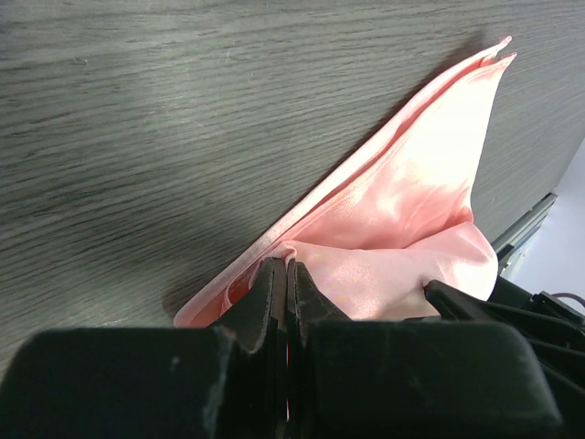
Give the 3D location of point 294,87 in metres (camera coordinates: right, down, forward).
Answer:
(0.000, -0.045, 0.119)

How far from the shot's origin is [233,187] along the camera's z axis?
12.2 cm

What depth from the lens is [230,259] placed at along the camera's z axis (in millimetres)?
139

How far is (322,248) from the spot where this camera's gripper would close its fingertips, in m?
0.027

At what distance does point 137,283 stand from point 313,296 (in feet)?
0.189

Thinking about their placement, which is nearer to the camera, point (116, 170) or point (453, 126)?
point (116, 170)

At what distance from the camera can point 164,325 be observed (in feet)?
0.432

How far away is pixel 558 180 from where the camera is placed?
0.611 m

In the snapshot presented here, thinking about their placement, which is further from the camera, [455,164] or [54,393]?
[455,164]

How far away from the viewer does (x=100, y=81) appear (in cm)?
8.0

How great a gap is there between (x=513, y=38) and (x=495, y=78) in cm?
3.3

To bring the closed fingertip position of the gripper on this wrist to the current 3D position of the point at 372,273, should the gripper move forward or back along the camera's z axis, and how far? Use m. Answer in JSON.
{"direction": "forward", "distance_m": 0.036}

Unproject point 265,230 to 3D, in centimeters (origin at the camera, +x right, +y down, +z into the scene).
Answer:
(-1.1, 0.4, 14.5)

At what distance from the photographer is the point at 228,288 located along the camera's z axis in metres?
0.143

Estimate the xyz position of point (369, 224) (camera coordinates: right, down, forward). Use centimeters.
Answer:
(4.0, 0.2, 18.9)

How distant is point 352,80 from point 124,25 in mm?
84

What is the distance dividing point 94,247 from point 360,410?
0.302 ft

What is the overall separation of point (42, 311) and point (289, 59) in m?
0.102

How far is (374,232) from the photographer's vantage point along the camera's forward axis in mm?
195

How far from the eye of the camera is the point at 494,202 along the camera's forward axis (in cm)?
37.2

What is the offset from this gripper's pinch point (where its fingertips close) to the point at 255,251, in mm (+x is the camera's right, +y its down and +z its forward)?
(-12, -6, -4)

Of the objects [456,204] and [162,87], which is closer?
[162,87]

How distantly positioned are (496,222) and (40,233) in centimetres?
46.1

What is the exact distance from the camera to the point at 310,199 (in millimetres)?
153

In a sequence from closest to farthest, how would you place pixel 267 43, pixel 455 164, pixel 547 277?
pixel 267 43
pixel 455 164
pixel 547 277

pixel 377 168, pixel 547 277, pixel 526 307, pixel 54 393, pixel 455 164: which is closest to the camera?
pixel 54 393

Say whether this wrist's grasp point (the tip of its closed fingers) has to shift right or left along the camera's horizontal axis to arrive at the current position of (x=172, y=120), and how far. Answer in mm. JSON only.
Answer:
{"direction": "left", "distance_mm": 29}
